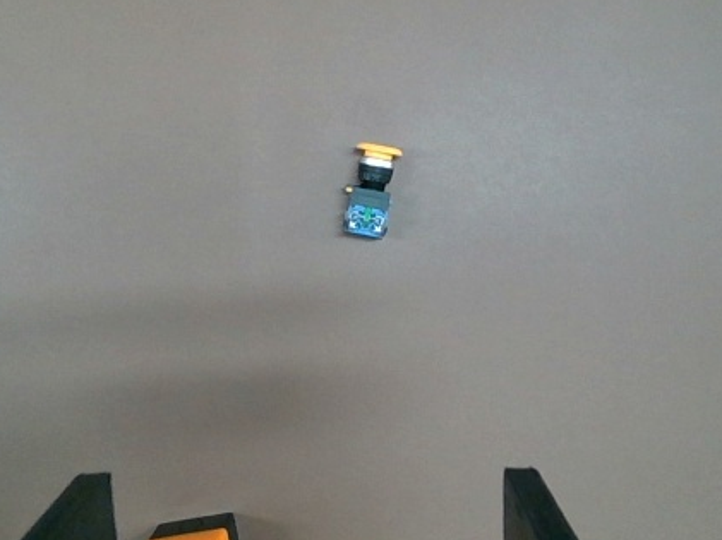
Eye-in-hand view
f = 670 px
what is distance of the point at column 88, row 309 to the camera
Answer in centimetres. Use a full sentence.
The z-distance from the camera to the point at column 88, row 309 is 59 centimetres.

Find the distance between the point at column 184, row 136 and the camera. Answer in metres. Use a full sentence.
The estimated depth of the point at column 184, row 136 from the camera is 0.57 metres.

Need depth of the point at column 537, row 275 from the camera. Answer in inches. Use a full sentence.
Along the camera's viewing axis, the point at column 537, row 275 is 23 inches out.

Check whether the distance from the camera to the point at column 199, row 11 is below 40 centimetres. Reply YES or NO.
NO

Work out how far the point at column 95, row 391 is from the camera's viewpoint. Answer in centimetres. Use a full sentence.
From where the picture was taken, the point at column 95, row 391 is about 59 centimetres away.

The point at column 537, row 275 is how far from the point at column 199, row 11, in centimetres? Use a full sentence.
The Euclidean distance from the point at column 199, row 11 to the point at column 537, row 275 measures 37 centimetres.

